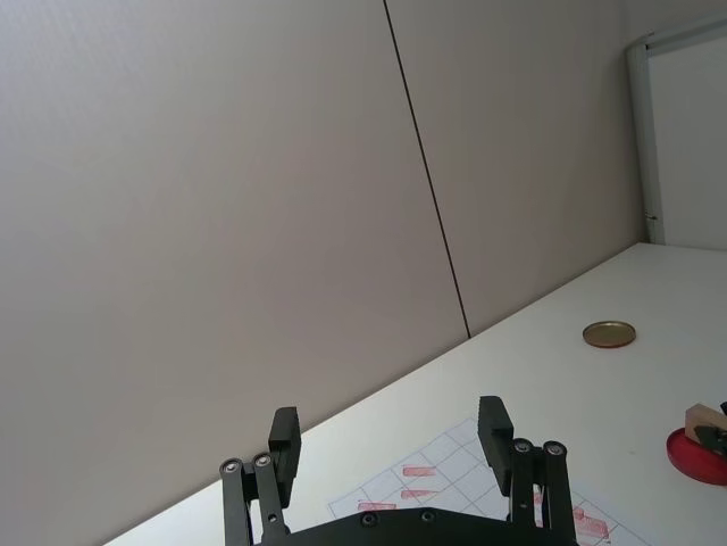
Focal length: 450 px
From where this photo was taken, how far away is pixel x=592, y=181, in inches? That's 32.6 inches.
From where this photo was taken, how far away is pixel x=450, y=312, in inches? That's 27.9 inches.
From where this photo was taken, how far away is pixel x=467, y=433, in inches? That's 20.0 inches.
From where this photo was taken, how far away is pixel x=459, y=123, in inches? That's 26.7 inches.
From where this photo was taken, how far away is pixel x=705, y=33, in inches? That's 27.5 inches.
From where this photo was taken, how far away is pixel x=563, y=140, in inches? That's 30.8 inches.
